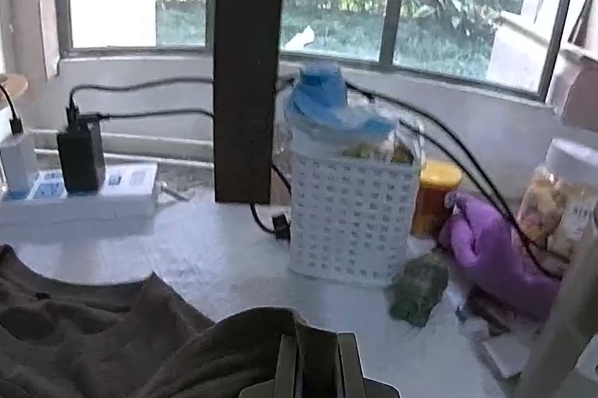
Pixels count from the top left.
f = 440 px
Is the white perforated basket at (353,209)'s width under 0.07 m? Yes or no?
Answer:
no
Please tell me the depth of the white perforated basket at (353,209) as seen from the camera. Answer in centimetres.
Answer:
32.5 cm
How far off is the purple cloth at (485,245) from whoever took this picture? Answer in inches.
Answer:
12.3 in
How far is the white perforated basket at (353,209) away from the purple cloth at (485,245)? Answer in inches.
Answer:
4.0 in
